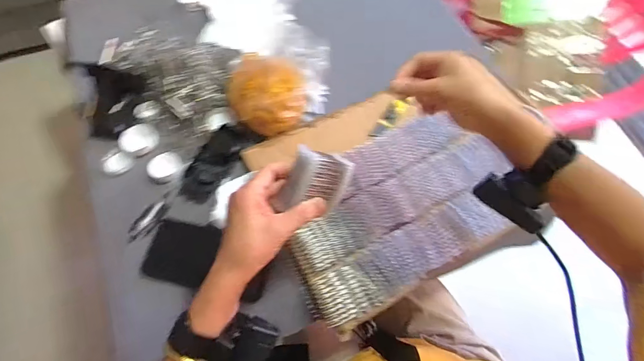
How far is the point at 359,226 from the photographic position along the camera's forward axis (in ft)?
1.596

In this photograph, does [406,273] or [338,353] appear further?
[338,353]

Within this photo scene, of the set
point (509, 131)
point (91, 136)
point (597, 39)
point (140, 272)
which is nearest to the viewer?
point (509, 131)

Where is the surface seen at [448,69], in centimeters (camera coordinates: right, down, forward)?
(13.0, -11.5, 36.4)

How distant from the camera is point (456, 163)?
525 millimetres

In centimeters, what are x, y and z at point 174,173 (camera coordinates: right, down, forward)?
(-21.2, -0.9, 50.9)

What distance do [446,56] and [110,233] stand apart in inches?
19.06

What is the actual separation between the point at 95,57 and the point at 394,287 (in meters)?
0.630

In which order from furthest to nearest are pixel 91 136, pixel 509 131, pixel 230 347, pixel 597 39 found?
1. pixel 597 39
2. pixel 91 136
3. pixel 509 131
4. pixel 230 347

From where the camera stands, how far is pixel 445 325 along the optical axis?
0.578 metres

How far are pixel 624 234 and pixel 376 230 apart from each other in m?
0.258

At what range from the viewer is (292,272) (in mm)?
480

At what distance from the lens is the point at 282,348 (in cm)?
55.6

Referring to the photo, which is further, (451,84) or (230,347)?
(451,84)

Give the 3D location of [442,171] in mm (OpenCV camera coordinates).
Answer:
(176, -13, 518)

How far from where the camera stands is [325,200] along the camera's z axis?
1.156 ft

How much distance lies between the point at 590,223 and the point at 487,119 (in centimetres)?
13.5

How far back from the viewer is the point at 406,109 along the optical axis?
0.558 m

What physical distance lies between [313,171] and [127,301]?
303mm

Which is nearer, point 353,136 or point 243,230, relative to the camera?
point 243,230

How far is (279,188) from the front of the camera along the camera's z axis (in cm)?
35.9

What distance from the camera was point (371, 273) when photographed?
46.3 cm

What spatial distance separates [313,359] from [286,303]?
18.1cm
